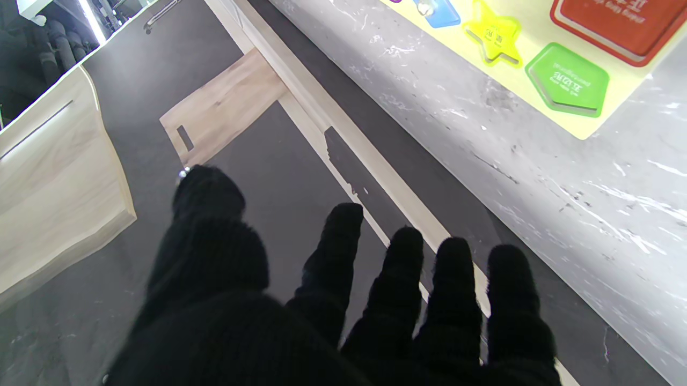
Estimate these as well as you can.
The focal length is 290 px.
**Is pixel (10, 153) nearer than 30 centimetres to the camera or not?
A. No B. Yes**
A

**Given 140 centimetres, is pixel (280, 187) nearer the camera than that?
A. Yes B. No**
A

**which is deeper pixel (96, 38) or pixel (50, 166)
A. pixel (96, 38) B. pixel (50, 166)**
A

